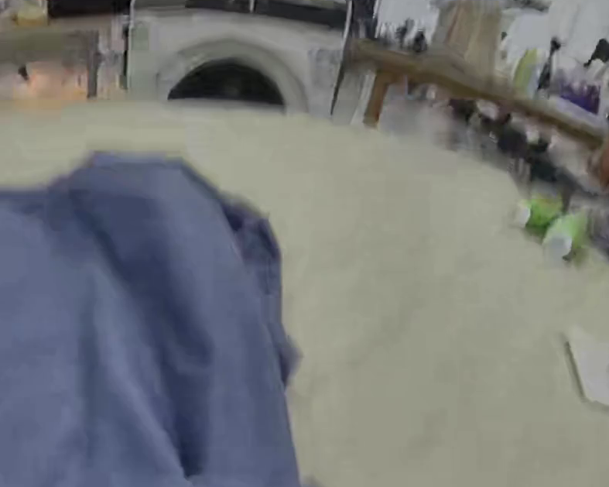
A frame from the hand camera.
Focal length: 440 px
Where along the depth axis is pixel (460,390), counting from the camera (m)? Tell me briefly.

The range from the camera to pixel (460,390) is 0.268 metres.

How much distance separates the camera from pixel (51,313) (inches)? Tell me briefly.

From the lens, pixel (51,313) is about 9.6 inches away.

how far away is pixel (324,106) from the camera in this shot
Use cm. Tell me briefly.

Pixel (324,106) lies at roughly 127.2 centimetres from the camera.

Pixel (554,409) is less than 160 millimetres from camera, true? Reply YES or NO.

NO

